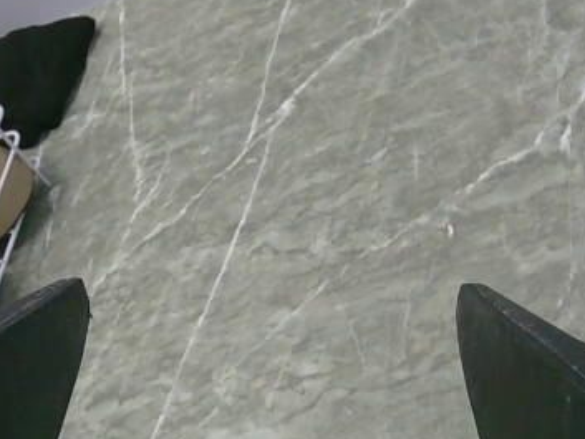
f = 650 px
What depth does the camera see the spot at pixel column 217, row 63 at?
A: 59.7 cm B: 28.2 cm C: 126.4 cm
A
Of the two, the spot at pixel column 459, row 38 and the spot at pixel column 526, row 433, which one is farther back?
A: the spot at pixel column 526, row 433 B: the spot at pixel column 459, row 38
B
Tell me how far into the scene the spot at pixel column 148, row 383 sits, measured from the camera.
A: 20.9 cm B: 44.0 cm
B
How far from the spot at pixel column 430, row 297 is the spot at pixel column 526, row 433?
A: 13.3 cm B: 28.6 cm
B
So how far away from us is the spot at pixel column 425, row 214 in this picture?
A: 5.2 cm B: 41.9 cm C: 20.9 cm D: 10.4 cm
B
